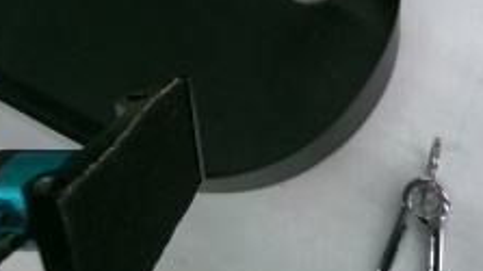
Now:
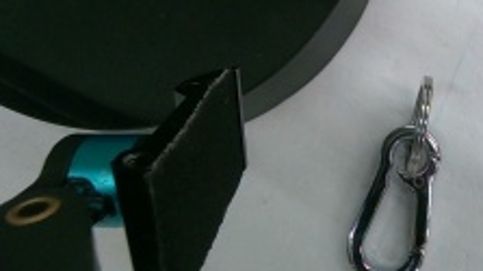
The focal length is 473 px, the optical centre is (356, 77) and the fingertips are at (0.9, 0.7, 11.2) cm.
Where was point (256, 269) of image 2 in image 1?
out of view
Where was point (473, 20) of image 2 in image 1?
[472, 93]
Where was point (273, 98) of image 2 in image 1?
[317, 156]
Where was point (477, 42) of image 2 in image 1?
[476, 110]
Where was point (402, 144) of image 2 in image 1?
[419, 192]
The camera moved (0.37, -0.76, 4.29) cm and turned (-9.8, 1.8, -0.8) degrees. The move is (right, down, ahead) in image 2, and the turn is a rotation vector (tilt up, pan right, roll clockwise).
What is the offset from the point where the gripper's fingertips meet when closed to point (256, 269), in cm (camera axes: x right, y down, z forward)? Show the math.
Match in image 1: out of view, so can't triangulate
Depth ≈ 14.5 cm
Right of the camera = (x - centre x) × depth / focal length = (256 - 356) × 14.5 / 473 = -3.1 cm
Down from the camera = (y - centre y) × depth / focal length = (269 - 77) × 14.5 / 473 = 5.9 cm
Offset = (right, down, depth) - fingertips = (-3.1, 5.9, 14.5) - (0.9, 0.7, 11.2) = (-4.0, 5.2, 3.3) cm
Would closing now pinch that exact spot? no
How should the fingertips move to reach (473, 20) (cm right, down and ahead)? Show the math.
Match in image 1: (472, 93)
Lens distortion: small, but the point shifts too little to triangulate reliably
Depth ≈ 16.1 cm
Right of the camera = (x - centre x) × depth / focal length = (473 - 356) × 16.1 / 473 = 4.0 cm
Down from the camera = (y - centre y) × depth / focal length = (20 - 77) × 16.1 / 473 = -1.9 cm
Offset = (right, down, depth) - fingertips = (4.0, -1.9, 16.1) - (0.9, 0.7, 11.2) = (3.1, -2.6, 4.9) cm
Would closing now pinch that exact spot? no
